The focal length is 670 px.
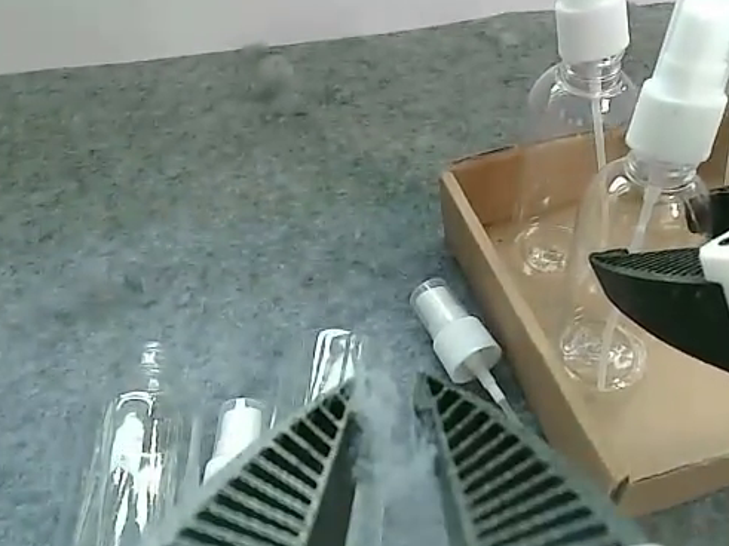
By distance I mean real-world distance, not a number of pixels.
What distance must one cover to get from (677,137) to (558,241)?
129 millimetres

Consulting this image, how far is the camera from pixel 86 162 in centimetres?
37.8

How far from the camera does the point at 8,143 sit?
0.394m

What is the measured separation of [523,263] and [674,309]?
143 mm

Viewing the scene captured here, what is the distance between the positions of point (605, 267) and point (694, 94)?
0.051 metres

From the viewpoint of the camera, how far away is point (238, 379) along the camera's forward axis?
277mm

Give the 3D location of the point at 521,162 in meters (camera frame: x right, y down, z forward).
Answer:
(0.066, -0.047, 0.280)

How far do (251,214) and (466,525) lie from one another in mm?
268

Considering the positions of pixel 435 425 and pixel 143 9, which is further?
pixel 143 9

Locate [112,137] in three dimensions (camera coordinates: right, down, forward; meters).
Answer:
(-0.142, -0.076, 0.391)

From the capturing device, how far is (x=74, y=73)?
1.437 feet

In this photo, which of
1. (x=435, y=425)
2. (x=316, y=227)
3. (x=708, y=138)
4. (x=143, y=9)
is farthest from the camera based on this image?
(x=143, y=9)

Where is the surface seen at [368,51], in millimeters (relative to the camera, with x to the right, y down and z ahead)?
(3, -141, 432)

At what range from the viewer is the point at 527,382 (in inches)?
9.88

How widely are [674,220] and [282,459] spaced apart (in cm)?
14.7

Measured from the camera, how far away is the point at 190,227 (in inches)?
13.29

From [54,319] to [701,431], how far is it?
272mm

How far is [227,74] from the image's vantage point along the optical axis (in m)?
0.424

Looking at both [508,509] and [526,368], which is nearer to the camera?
[508,509]

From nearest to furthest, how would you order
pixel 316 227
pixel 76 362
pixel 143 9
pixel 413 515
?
pixel 413 515 < pixel 76 362 < pixel 316 227 < pixel 143 9

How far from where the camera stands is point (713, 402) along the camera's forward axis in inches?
9.80

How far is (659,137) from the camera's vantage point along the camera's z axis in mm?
184

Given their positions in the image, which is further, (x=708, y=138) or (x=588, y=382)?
(x=588, y=382)
